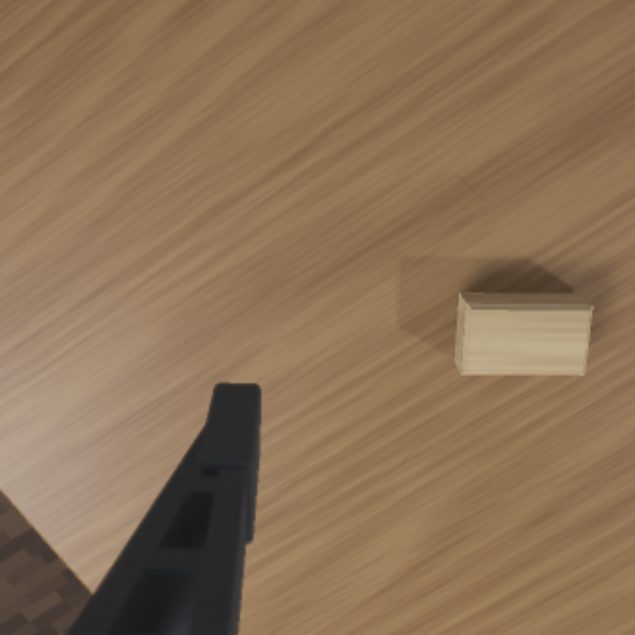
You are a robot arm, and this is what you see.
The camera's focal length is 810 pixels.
Question: Am I right that the point at [266, 577] is closer to the camera than the point at [161, 91], or not? Return JSON.
Answer: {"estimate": false}

Question: Estimate the distance between the camera and the block at [523, 333]. Report lengths in m. Return JSON.
Answer: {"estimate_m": 0.234}

Question: Checking: how far is the point at [614, 376] from my camera right now? Report lengths in m. Return JSON.
Answer: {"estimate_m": 0.253}

Question: In terms of distance from the camera, by what margin does the point at [444, 508] exceed the point at [465, 124]? Report lengths in m. Return JSON.
Answer: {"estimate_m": 0.041}

